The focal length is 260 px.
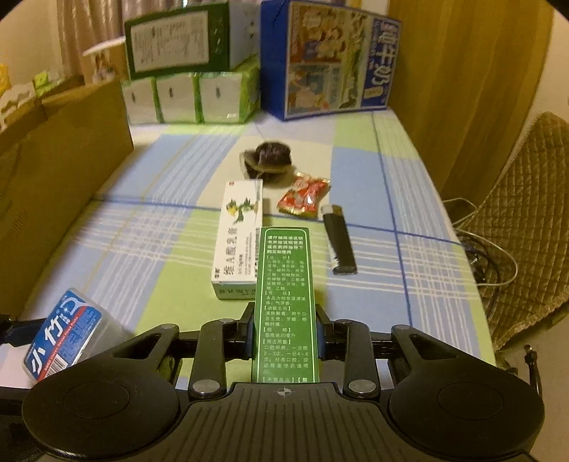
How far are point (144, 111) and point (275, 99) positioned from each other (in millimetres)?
257

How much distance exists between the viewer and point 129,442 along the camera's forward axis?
0.034m

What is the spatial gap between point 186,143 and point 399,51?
53.0 centimetres

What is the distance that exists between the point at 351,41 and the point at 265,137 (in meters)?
0.258

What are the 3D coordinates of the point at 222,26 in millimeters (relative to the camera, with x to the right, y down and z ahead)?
(-95, -345, 304)

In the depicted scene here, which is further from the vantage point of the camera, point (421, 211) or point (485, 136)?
point (485, 136)

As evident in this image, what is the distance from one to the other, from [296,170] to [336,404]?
323mm

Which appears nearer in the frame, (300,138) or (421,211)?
(421,211)

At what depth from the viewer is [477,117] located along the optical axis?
0.544 m

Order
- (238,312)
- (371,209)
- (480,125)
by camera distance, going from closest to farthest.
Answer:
(238,312), (371,209), (480,125)

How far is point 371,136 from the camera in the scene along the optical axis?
1.420ft

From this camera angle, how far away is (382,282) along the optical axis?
235mm

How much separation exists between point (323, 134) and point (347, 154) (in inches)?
2.83

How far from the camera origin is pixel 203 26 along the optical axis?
0.303m

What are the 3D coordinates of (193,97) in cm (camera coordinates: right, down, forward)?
(-15.8, -26.3, 39.8)

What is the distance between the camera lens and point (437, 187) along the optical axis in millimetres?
745

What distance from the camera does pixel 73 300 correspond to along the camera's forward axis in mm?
156

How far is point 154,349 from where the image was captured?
71mm

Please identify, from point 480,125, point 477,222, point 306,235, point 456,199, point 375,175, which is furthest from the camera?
point 456,199

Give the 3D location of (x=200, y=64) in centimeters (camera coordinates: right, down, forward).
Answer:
(-13.8, -30.6, 35.5)

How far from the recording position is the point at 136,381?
0.175 feet

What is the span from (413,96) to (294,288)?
0.667m

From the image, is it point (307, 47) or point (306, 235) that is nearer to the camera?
point (306, 235)
